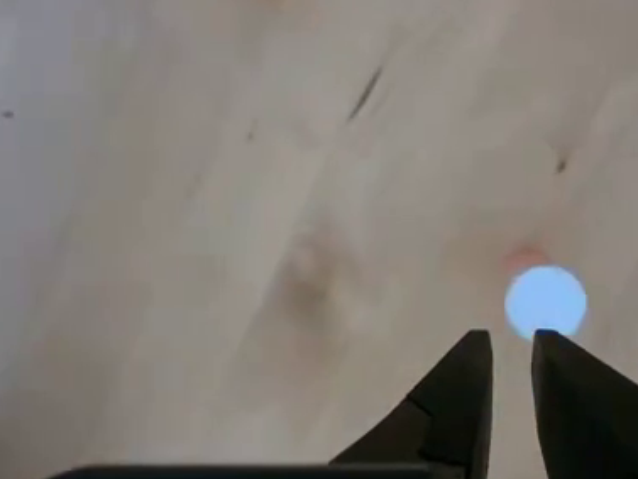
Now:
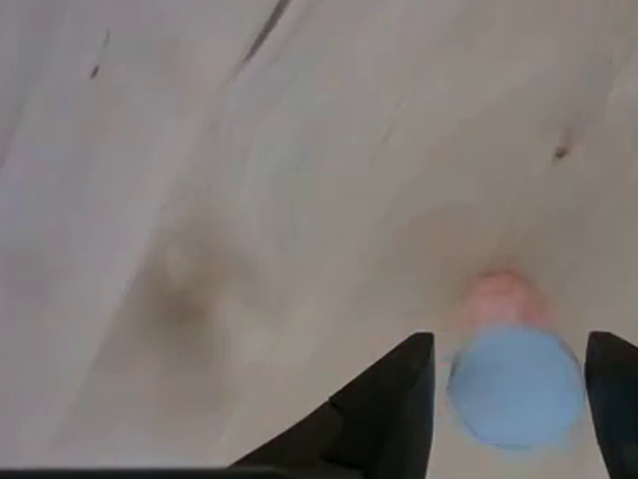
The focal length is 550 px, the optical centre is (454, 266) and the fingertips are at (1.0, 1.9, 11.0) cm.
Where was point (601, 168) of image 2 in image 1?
[587, 177]
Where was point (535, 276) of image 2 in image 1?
[549, 254]
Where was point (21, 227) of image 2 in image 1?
[198, 242]
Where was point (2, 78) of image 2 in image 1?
[188, 143]
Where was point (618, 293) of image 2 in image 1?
[604, 263]
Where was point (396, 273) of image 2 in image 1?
[453, 261]
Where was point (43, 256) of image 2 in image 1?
[213, 261]
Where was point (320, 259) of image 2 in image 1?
[402, 254]
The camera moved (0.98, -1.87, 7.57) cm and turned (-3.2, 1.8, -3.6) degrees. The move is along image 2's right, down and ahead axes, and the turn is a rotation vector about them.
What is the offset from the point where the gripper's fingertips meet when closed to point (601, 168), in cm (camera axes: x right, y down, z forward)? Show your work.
Match in image 1: (587, 177)
Lens distortion: small
Corrected for the turn = (587, 177) rotated by (3.2, -1.8, 3.6) degrees = (576, 154)
Disparity in x = 576 − 601 = -25 px
Pixels from centre = 576 − 454 = 122 px
Depth = (focal length × move right − pixels from centre × move ahead) ÷ disparity = (550 × 0.98 − 122 × 7.57) ÷ (-25) = (539 − 923.54) ÷ (-25) = -384.54 ÷ (-25) = 15.4 cm
Right of the camera = (x − centre x) × depth ÷ focal length = (601 − 454) × 15.4 ÷ 550 = 4.1 cm
Down from the camera = (y − centre y) × depth ÷ focal length = (168 − 266) × 15.4 ÷ 550 = -2.7 cm
From the fingertips = (right, down, depth) − fingertips = (4.1, -2.7, 15.4) − (1.0, 1.9, 11.0) = (3.1, -4.6, 4.4) cm
Is that point where the fingertips would close? no
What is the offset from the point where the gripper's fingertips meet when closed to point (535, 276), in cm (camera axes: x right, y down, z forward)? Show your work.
Match in image 1: (549, 254)
Lens distortion: small
Corrected for the turn = (549, 254) rotated by (3.2, -1.8, 3.6) degrees = (533, 229)
Disparity in y = 229 − 276 = -47 px
Pixels from centre = 229 − 266 = -37 px
Depth = (focal length × move down − pixels from centre × move ahead) ÷ disparity = (550 × (-1.87) − (-37) × 7.57) ÷ (-47) = (-1028.5 − (-280.09)) ÷ (-47) = -748.41 ÷ (-47) = 15.9 cm
Right of the camera = (x − centre x) × depth ÷ focal length = (535 − 454) × 15.9 ÷ 550 = 2.3 cm
Down from the camera = (y − centre y) × depth ÷ focal length = (276 − 266) × 15.9 ÷ 550 = 0.3 cm
From the fingertips = (right, down, depth) − fingertips = (2.3, 0.3, 15.9) − (1.0, 1.9, 11.0) = (1.3, -1.6, 4.9) cm
Is that point where the fingertips would close? no
